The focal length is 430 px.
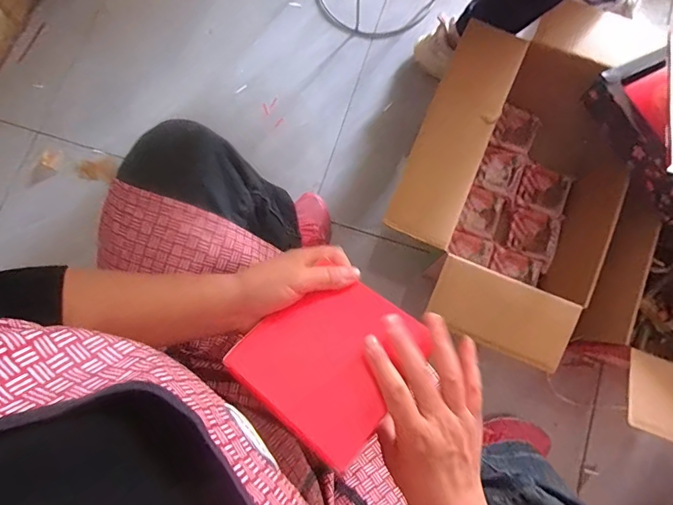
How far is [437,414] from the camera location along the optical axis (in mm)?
318

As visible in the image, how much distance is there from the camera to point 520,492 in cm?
40.8

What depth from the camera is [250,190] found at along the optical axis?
463 mm

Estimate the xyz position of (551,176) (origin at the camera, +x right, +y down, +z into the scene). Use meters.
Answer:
(0.411, -0.146, 0.820)

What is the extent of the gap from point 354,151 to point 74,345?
2.347 feet

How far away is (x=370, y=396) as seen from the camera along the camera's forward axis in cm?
33.4

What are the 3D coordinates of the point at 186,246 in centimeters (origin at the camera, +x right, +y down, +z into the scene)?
(-14.7, -0.6, 42.2)

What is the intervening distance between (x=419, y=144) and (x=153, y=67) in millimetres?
670

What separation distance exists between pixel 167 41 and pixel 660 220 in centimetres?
103.0

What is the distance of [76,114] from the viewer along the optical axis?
92.3 cm

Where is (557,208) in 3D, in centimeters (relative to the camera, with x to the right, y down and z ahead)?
(41.4, -8.3, 80.6)

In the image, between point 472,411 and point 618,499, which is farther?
point 618,499

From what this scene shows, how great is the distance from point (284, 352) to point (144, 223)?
0.188m

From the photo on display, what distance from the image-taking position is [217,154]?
425mm

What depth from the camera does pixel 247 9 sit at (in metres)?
0.950

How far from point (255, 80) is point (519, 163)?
56.3cm

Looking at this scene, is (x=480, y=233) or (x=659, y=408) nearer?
(x=659, y=408)

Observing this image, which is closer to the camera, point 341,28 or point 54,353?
point 54,353

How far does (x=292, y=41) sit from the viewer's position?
0.925 metres

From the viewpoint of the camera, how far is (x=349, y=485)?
43.3 centimetres

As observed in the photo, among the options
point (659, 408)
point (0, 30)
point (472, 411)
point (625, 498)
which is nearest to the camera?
point (472, 411)

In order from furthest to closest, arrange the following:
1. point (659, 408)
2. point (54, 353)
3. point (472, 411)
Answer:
point (659, 408), point (472, 411), point (54, 353)
